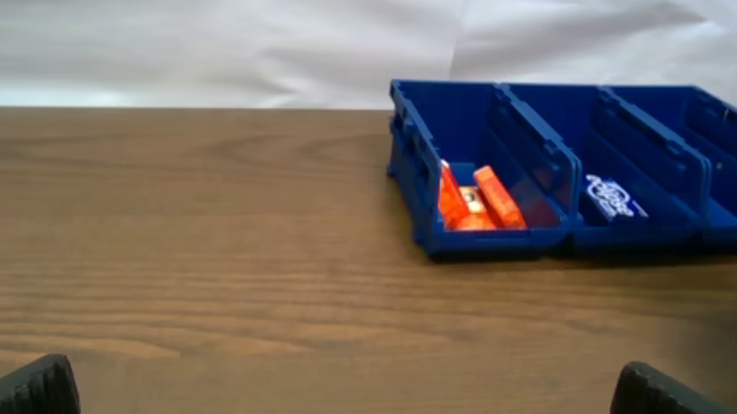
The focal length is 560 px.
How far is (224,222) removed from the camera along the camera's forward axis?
1.409 feet

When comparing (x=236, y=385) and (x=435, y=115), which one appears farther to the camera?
(x=435, y=115)

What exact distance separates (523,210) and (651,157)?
114 millimetres

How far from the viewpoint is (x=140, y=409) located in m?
0.283

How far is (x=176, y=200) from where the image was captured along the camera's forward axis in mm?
449

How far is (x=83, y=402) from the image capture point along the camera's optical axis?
284mm

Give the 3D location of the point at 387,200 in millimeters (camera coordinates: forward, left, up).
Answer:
(479, -16, 6)

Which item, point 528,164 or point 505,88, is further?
point 505,88

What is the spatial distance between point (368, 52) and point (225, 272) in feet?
1.042

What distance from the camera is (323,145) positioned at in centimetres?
55.5

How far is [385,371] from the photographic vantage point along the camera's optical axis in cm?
32.3

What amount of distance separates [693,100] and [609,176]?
0.121m

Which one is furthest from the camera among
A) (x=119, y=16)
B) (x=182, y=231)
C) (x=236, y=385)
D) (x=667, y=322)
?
(x=119, y=16)

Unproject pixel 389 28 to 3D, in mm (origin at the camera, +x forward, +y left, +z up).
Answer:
(584, -21, 188)

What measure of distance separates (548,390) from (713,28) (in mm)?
533

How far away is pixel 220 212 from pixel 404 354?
19.4cm

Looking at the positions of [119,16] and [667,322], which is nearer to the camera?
[667,322]

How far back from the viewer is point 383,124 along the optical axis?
23.89 inches

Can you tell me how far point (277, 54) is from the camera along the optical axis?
583mm

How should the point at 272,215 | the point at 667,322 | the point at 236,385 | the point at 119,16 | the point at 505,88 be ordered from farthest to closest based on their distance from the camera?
the point at 119,16, the point at 505,88, the point at 272,215, the point at 667,322, the point at 236,385

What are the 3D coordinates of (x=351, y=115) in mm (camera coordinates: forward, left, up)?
(618, 20, 101)

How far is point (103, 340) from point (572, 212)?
0.315m

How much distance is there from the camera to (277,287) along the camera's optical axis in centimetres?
37.2
